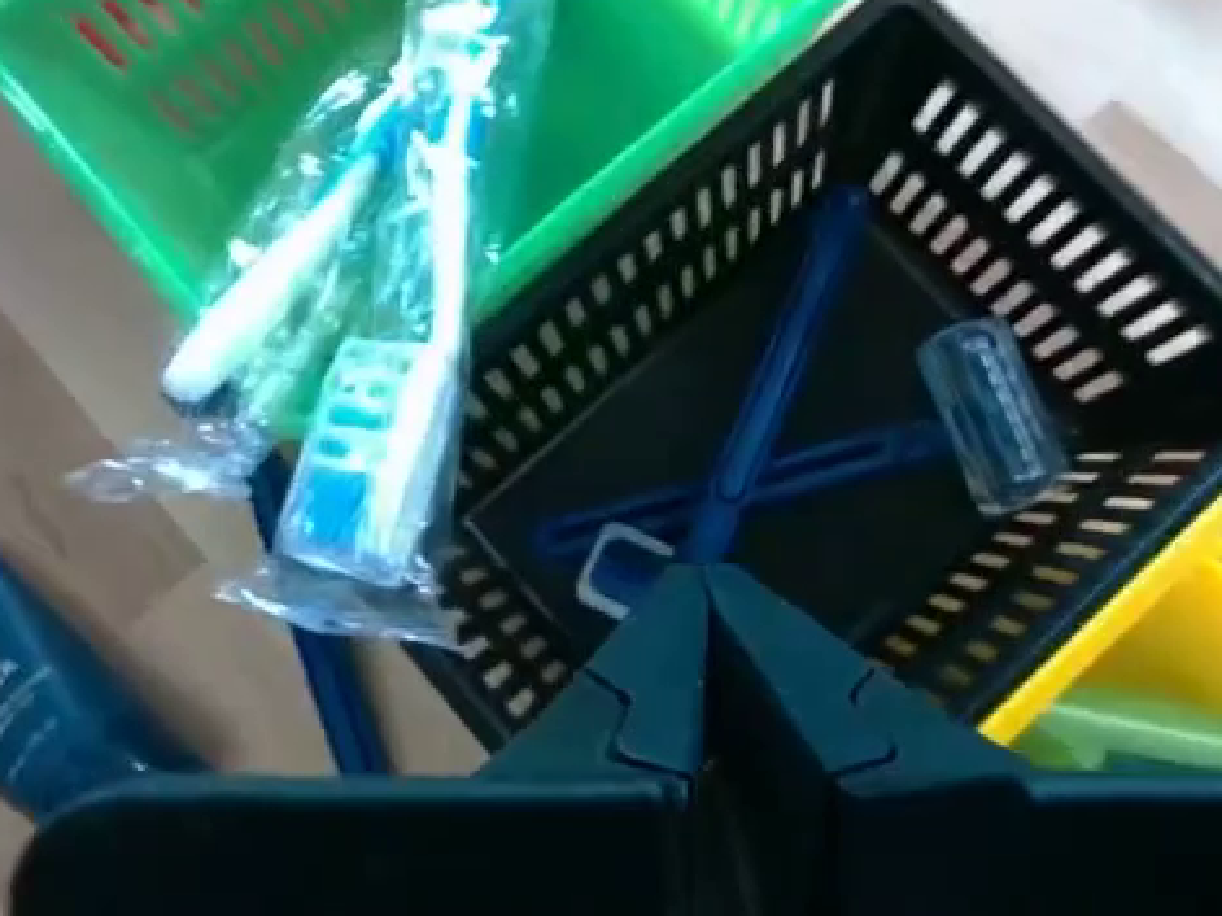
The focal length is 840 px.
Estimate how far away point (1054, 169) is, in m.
0.16
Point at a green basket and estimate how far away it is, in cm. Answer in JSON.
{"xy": [156, 76], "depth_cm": 19.0}
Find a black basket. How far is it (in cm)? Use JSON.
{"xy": [1015, 237], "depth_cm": 17.4}
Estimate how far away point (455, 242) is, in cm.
14.6
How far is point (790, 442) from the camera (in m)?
0.20
